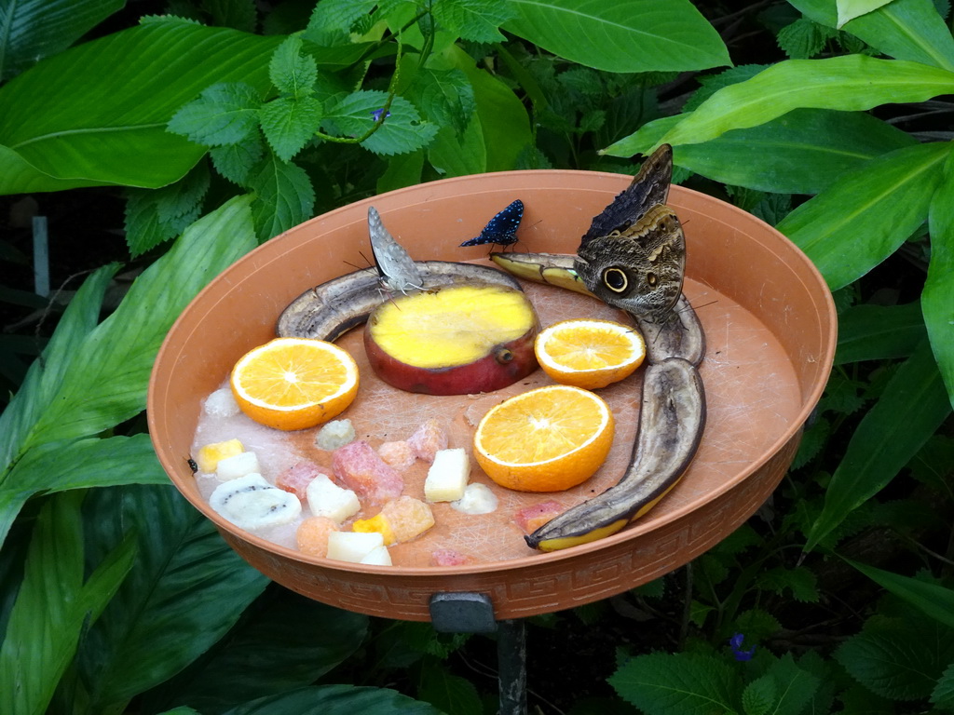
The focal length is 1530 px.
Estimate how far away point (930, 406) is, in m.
0.919
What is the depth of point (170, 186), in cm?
108.3
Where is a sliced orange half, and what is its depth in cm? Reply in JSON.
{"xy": [545, 438], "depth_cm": 77.0}
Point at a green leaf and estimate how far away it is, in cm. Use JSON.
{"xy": [141, 330], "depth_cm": 100.7}
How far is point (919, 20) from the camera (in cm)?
91.9
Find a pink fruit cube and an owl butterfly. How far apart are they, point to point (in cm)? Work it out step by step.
Pink fruit cube: at (365, 472), depth ≈ 77.5 cm
Owl butterfly: at (636, 245), depth ≈ 81.5 cm
Gap in the image plane ≈ 18.4 cm
Depth gap = 81.5 − 77.5 = 4.0 cm
Distance = √(gap in the image plane² + depth gap²) = √(18.4² + 4.0²) = 18.8 cm
